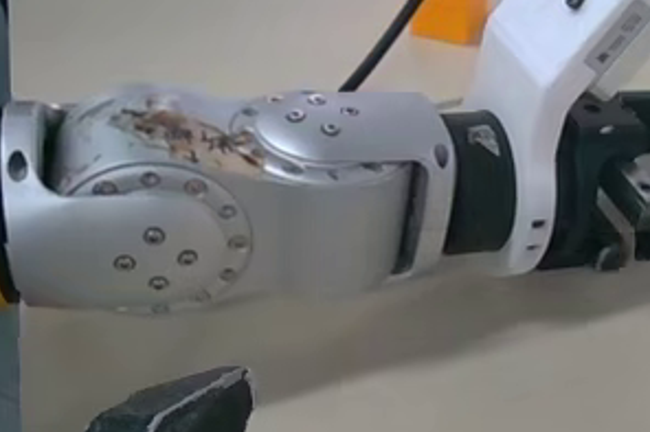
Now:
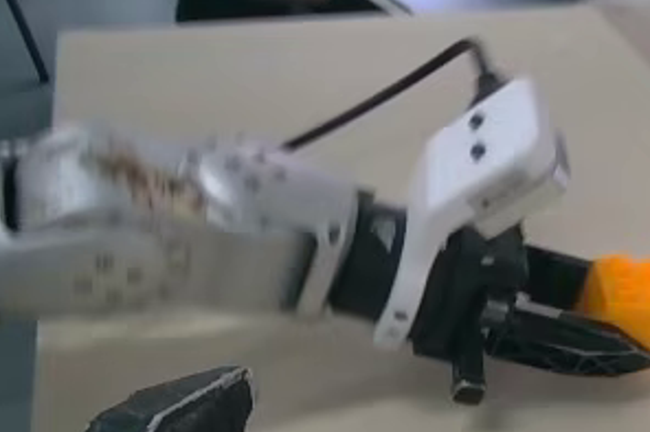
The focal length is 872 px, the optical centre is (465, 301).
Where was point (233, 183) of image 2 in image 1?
moved
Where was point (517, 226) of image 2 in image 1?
moved
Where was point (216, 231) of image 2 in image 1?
moved
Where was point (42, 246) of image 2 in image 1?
moved
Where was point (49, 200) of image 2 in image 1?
moved
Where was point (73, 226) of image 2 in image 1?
moved
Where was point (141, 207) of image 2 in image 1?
moved
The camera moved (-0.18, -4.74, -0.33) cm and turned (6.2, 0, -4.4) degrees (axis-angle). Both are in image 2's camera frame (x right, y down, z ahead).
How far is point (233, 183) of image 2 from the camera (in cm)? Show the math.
Same point in image 1: it moved, so can't triangulate
Estimated depth ≈ 31.1 cm
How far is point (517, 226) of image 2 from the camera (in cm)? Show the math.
Same point in image 1: it moved, so can't triangulate
Estimated depth ≈ 33.7 cm
